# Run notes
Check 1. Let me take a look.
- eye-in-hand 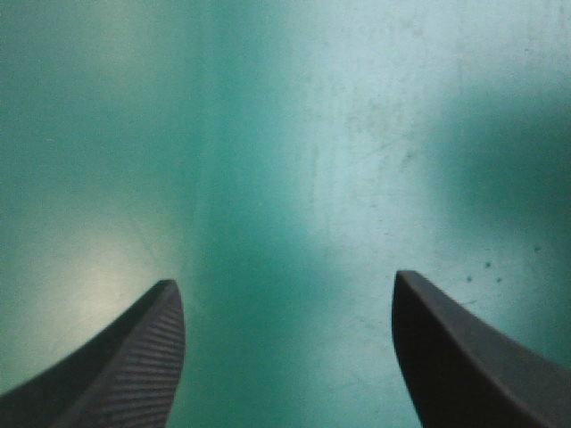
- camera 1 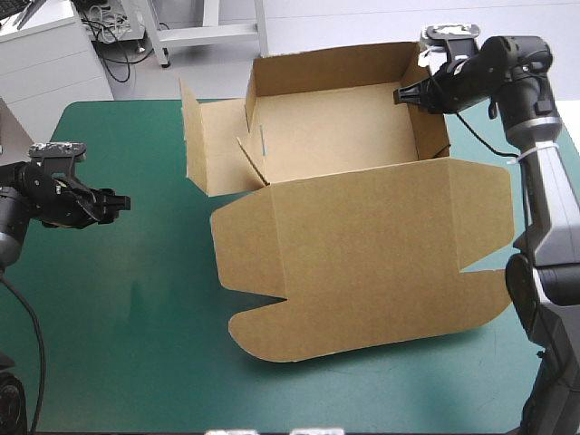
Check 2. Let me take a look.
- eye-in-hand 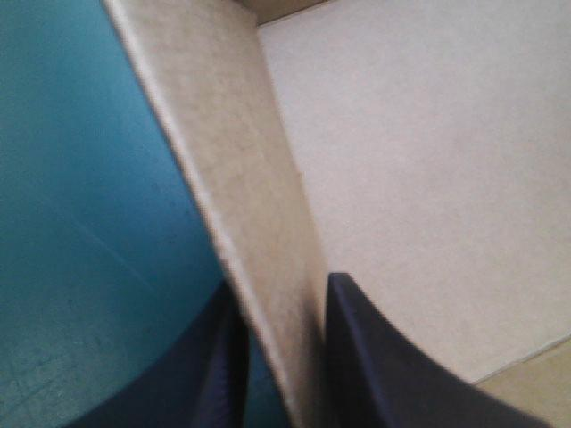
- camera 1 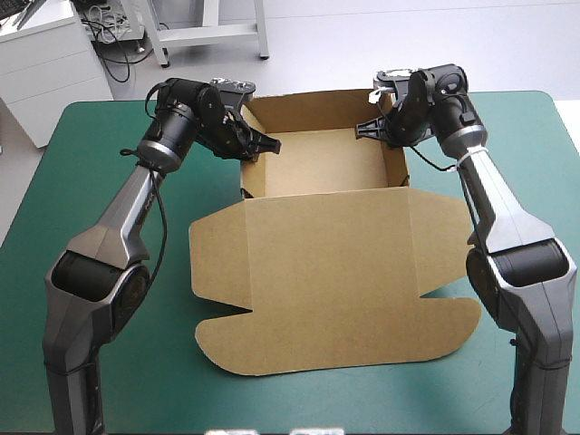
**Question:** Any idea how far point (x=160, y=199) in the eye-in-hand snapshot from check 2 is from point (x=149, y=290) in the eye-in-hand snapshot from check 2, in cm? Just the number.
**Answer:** 5.3

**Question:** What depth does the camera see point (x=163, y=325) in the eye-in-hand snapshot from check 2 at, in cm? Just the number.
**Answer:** 25.7

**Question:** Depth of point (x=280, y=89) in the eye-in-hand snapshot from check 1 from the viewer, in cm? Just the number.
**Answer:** 27.5

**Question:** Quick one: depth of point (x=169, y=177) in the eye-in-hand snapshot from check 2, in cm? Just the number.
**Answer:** 26.3

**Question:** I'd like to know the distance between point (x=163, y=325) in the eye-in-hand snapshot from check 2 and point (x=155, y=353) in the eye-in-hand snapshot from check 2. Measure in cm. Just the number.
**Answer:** 1.6

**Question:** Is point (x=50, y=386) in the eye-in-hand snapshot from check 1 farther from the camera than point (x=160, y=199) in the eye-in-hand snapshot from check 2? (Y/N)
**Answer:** N

